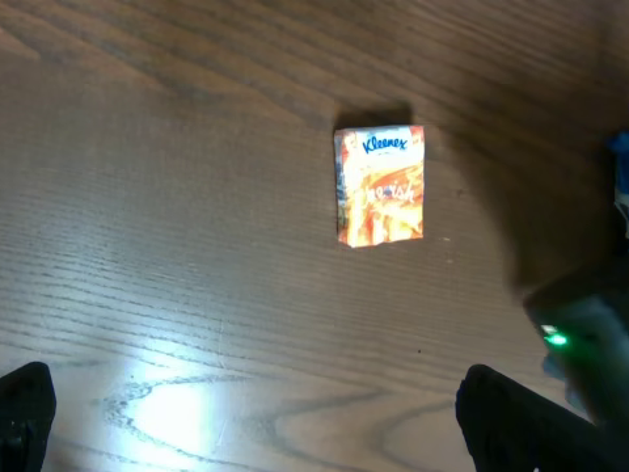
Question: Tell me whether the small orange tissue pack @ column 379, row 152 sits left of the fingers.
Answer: no

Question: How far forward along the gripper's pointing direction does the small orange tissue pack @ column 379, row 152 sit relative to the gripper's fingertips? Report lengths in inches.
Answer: About 7.4 in.

